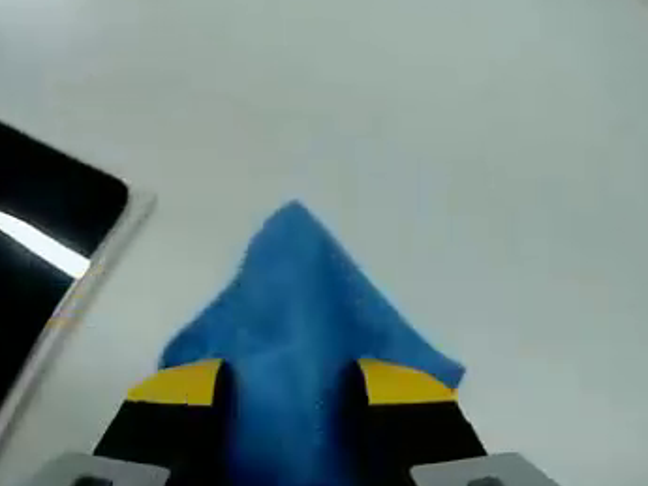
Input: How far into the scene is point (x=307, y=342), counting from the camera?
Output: Approximately 4.2 inches.
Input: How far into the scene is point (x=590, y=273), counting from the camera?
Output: Approximately 6.3 inches.
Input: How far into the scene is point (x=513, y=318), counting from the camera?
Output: Approximately 5.8 inches.
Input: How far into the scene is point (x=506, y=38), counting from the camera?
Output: Approximately 10.0 inches.
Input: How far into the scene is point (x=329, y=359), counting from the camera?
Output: Approximately 4.3 inches.
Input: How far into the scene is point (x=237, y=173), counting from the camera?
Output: Approximately 6.7 inches.
